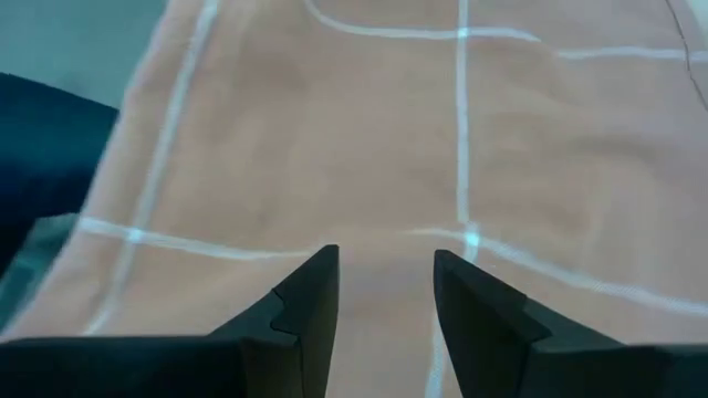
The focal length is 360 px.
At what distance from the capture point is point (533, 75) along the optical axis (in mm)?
248

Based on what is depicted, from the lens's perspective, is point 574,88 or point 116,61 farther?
point 116,61

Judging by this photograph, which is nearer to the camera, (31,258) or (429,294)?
(429,294)

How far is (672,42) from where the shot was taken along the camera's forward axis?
0.253m

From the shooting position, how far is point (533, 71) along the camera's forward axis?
249 mm

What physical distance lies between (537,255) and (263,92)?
20.5 centimetres

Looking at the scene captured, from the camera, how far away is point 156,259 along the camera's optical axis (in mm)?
211

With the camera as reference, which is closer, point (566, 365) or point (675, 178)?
point (566, 365)

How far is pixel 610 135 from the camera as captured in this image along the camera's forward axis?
8.99 inches

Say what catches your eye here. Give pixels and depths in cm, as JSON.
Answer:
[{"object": "towel", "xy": [365, 132], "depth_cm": 23.7}]

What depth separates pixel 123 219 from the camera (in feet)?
0.723

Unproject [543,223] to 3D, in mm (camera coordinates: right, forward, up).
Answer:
(111, 209, -13)

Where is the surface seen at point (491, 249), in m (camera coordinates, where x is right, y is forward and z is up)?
(0.079, 0.205, -0.028)

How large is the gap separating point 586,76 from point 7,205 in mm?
749

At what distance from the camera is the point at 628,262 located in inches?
7.85

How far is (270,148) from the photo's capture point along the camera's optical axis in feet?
0.771

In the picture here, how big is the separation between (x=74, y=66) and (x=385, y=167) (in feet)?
5.429

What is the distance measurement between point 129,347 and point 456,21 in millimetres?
294
